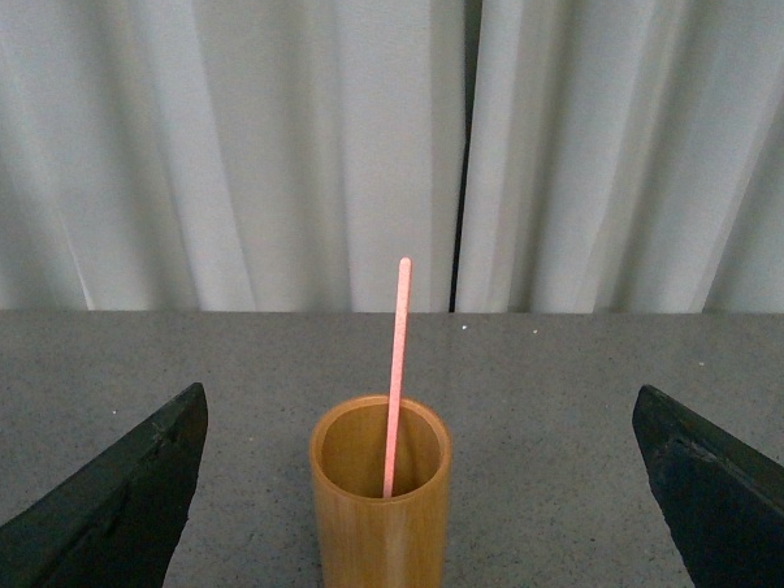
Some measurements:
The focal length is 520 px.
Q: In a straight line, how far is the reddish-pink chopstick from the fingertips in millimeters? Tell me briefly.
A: About 211mm straight-line.
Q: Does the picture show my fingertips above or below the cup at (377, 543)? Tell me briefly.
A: The fingertips appear above the cup at (377, 543) in the picture.
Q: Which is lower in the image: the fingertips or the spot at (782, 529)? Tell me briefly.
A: The spot at (782, 529) is lower in the image.
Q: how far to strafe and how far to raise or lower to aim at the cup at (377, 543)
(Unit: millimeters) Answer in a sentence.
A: 4mm left and 184mm down should do it.
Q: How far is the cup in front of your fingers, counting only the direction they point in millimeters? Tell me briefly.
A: 90mm forward.
